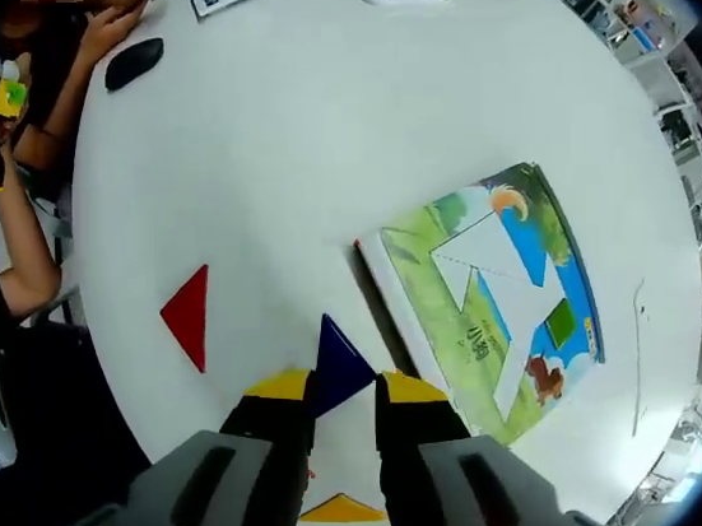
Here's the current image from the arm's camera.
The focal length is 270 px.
Guess how far pixel (x=161, y=122) is from the lens. Reply in plain English.
Answer: Approximately 19.1cm.
I'd like to know the distance between pixel (x=176, y=398) and pixel (x=403, y=33). Reply in plain English.
Answer: Just about 42.2cm.
What's the z-distance of pixel (x=176, y=398) from the camera? Reply in plain English.
Answer: Roughly 16.7cm.
Which one is less deep in the scene, pixel (x=570, y=164) or pixel (x=370, y=345)? Reply in plain English.
Answer: Pixel (x=370, y=345), by the look of it.
